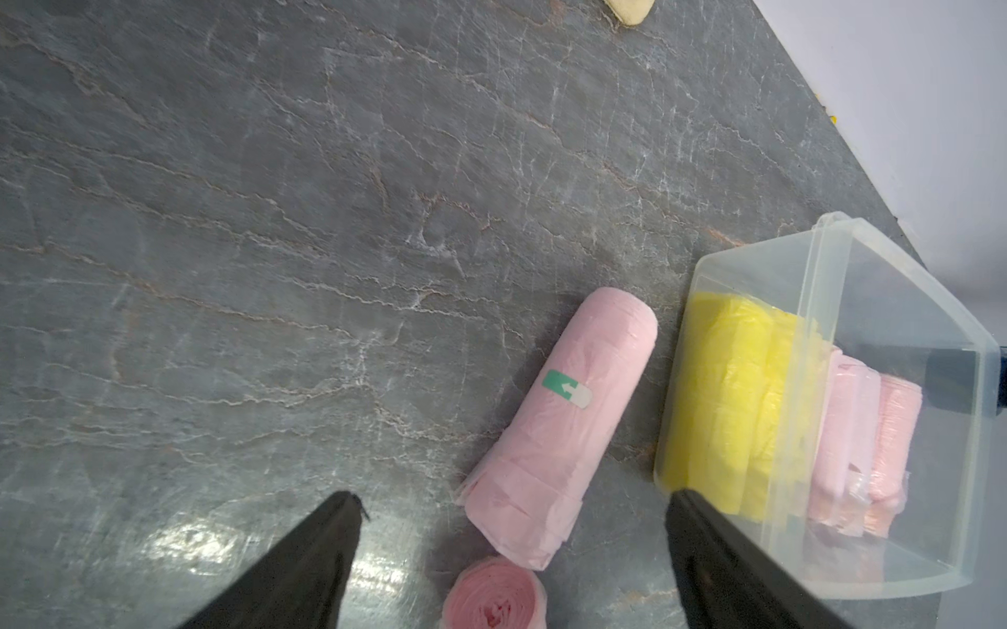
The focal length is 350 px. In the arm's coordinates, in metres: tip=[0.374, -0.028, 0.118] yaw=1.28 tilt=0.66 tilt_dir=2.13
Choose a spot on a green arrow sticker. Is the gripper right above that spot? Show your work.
Green arrow sticker: at (557, 381)
Where the gripper would land: (416, 412)
Gap right in the image ≈ 0.067 m
Gap up in the image ≈ 0.016 m
Image right, in the arm's axes = (cos(yaw), sin(yaw)) = (cos(1.28), sin(1.28)) = (0.287, 0.958)
Image up, in the arm's axes = (-sin(yaw), cos(yaw)) = (-0.958, 0.287)
Move = gap right × image right + gap up × image up = 0.067 × (0.287, 0.958) + 0.016 × (-0.958, 0.287) = (0.004, 0.069) m
Target = tip + move = (0.374, -0.028) + (0.004, 0.069) = (0.378, 0.041) m
Distance to move = √(0.004² + 0.069²) = 0.069 m
Lined up (within 0.02 m)? 0.069 ≥ 0.02, so no
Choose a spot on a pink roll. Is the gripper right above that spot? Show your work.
Pink roll: at (522, 490)
Where the gripper would land: (416, 412)
Gap right in the image ≈ 0.040 m
Gap up in the image ≈ -0.030 m
Image right, in the arm's axes = (cos(yaw), sin(yaw)) = (cos(1.28), sin(1.28)) = (0.287, 0.958)
Image up, in the arm's axes = (-sin(yaw), cos(yaw)) = (-0.958, 0.287)
Move = gap right × image right + gap up × image up = 0.040 × (0.287, 0.958) + (-0.030) × (-0.958, 0.287) = (0.040, 0.030) m
Target = tip + move = (0.374, -0.028) + (0.040, 0.030) = (0.414, 0.002) m
Distance to move = √(0.040² + 0.030²) = 0.050 m
Lined up (within 0.02 m)? 0.050 ≥ 0.02, so no
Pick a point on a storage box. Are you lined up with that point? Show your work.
Storage box: at (837, 276)
Where the gripper would land: (416, 412)
Gap right in the image ≈ 0.201 m
Gap up in the image ≈ 0.067 m
Image right, in the arm's axes = (cos(yaw), sin(yaw)) = (cos(1.28), sin(1.28)) = (0.287, 0.958)
Image up, in the arm's axes = (-sin(yaw), cos(yaw)) = (-0.958, 0.287)
Move = gap right × image right + gap up × image up = 0.201 × (0.287, 0.958) + 0.067 × (-0.958, 0.287) = (-0.006, 0.212) m
Target = tip + move = (0.374, -0.028) + (-0.006, 0.212) = (0.368, 0.184) m
Distance to move = √((-0.006)² + 0.212²) = 0.212 m
Lined up (within 0.02 m)? 0.212 ≥ 0.02, so no
